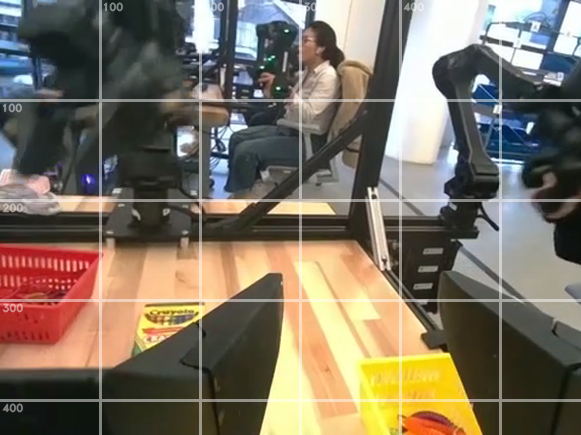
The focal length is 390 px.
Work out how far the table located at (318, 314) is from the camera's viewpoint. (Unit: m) 0.52
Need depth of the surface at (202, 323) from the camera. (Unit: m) 0.08
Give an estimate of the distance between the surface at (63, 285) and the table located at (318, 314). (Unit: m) 0.32
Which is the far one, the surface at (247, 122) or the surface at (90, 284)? surface at (247, 122)
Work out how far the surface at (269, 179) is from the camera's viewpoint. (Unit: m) 2.45
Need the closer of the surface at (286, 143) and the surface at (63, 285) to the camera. surface at (63, 285)
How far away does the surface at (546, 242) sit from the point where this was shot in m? 3.06
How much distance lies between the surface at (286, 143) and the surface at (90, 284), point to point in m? 1.96
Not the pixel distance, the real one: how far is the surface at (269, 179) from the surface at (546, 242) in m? 2.38
